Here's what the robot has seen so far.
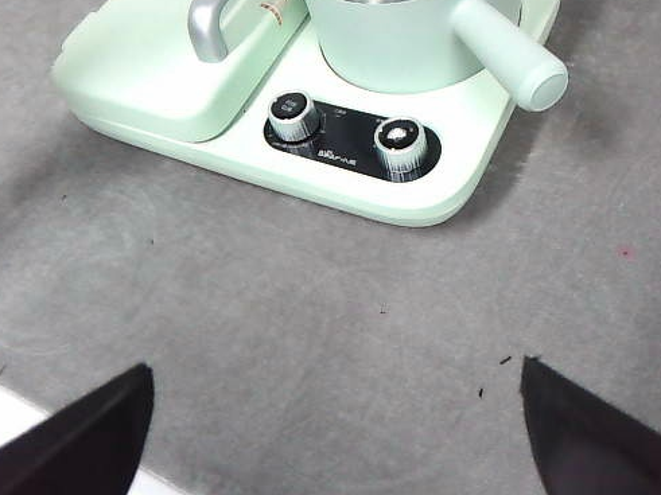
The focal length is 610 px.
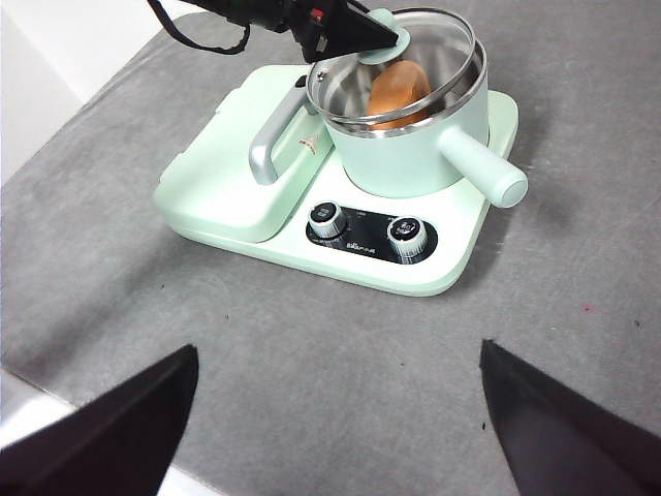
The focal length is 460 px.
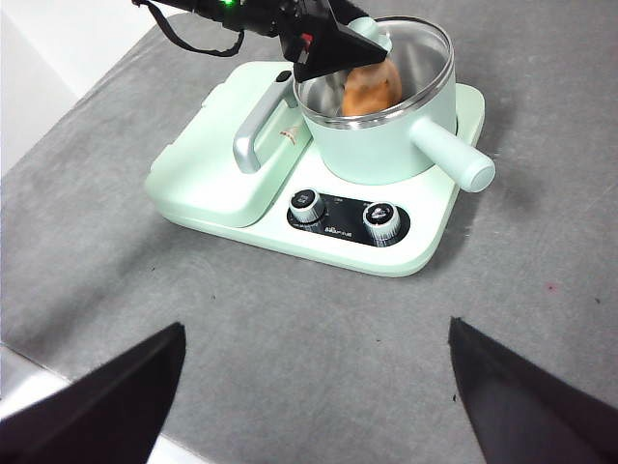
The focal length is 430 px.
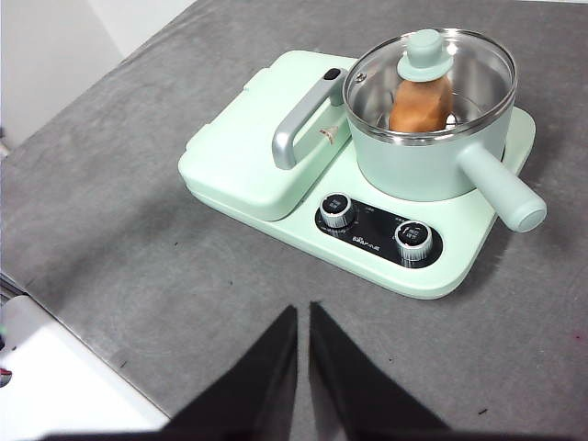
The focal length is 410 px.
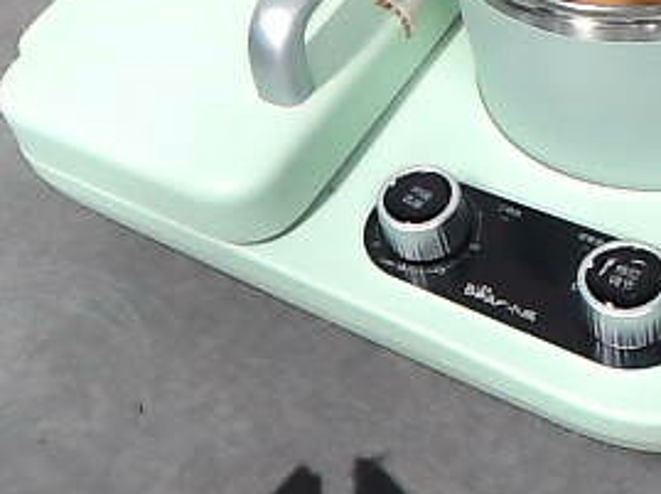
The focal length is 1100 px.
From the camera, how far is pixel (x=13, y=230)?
Approximately 57.4 cm.

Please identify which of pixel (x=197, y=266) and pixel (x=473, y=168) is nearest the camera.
Pixel (x=473, y=168) is closer to the camera.

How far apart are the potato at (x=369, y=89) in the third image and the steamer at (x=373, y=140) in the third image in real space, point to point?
approx 5.7 cm

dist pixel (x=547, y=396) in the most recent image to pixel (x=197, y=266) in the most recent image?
They're about 20.1 cm apart.

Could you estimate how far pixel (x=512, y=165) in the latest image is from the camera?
Looks like 44.5 cm.

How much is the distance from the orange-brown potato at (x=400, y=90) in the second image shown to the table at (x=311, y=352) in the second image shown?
They're about 25.8 cm apart.

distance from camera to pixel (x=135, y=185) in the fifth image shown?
It's about 46.7 cm away.

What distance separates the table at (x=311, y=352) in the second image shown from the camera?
That's 44.6 cm.

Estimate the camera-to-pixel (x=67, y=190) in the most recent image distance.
52.1 cm, roughly.

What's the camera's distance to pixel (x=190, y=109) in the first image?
43.6 cm, roughly.

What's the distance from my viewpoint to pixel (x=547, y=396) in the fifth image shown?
Roughly 38.8 cm from the viewpoint.

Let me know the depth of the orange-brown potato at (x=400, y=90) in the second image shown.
That's 42.2 cm.

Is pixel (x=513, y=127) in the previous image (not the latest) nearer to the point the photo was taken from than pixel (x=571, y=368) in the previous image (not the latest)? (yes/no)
No

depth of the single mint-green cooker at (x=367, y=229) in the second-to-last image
Depth: 41.6 cm.

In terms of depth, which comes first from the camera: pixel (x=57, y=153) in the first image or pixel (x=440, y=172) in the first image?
Pixel (x=440, y=172) in the first image is closest.

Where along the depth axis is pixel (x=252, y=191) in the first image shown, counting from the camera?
About 49.1 cm.

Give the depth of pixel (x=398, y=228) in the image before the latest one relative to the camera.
38.8 cm, roughly.

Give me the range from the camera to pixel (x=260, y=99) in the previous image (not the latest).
Somewhere near 53.8 cm.

